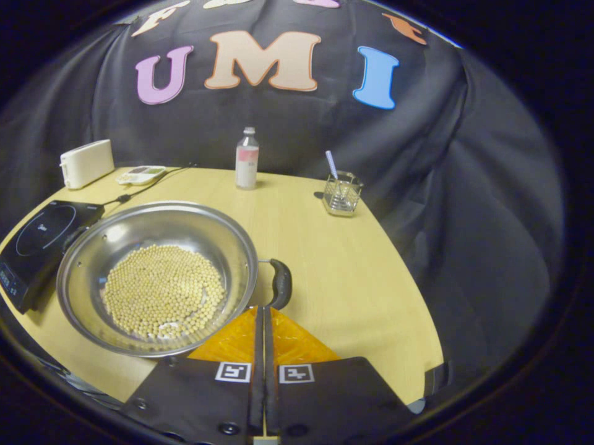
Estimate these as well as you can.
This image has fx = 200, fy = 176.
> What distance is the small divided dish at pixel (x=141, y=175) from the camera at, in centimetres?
It's about 50.8 centimetres away.
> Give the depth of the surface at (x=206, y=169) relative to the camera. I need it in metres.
Depth: 0.679 metres.
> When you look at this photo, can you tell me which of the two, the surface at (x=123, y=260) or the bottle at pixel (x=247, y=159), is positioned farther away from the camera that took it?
That would be the bottle at pixel (x=247, y=159).
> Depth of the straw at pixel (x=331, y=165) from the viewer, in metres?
About 0.524 metres from the camera.
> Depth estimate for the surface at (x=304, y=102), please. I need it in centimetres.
54.6 centimetres, roughly.
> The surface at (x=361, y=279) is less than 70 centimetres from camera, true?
Yes.
